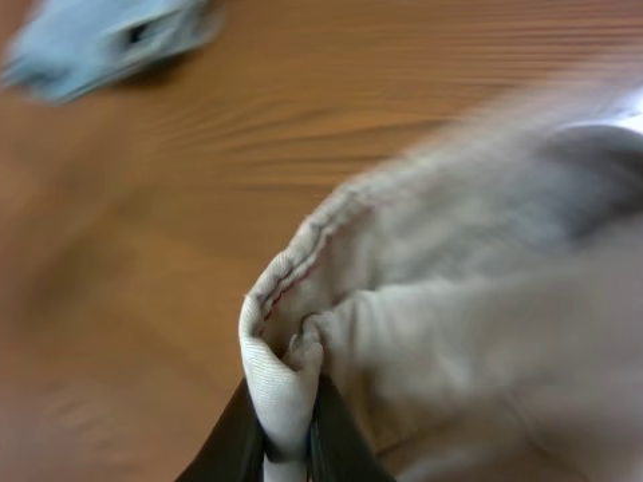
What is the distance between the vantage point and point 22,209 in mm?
456

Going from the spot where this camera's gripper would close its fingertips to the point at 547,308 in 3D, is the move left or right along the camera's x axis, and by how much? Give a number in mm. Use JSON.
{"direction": "right", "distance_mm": 106}

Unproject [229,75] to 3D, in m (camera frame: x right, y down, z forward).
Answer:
(-0.070, -0.126, 0.326)

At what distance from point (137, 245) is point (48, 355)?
0.485 feet

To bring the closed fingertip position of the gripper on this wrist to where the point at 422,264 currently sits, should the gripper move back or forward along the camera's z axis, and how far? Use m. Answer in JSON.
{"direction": "forward", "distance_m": 0.133}

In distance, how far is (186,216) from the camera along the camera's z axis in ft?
1.054

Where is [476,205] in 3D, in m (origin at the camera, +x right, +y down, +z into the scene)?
(0.075, -0.017, 0.219)

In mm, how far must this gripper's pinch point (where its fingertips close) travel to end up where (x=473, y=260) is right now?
149

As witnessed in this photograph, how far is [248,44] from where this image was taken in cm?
32.2

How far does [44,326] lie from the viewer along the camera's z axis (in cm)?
39.1

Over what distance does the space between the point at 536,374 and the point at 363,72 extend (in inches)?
7.40

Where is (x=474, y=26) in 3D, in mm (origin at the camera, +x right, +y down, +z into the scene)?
(82, -115, 238)

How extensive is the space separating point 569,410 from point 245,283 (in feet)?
0.602

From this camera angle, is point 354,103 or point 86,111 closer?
point 354,103

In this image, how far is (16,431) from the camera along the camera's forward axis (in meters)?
0.383

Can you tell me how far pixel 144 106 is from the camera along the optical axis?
14.77 inches

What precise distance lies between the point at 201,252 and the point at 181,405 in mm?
106

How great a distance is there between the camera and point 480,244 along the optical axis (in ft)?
0.708

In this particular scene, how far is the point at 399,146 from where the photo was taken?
246 mm

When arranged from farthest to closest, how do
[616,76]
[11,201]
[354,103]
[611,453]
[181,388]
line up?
[11,201], [181,388], [354,103], [616,76], [611,453]

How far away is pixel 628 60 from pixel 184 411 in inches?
12.28

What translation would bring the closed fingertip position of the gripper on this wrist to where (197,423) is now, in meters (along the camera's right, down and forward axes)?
(-0.073, 0.086, 0.185)

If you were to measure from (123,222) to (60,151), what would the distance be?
0.153 metres

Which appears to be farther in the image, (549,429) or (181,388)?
(181,388)

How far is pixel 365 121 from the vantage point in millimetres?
260

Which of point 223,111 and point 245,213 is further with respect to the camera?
point 223,111

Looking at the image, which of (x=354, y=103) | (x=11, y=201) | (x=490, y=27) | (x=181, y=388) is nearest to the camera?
(x=490, y=27)
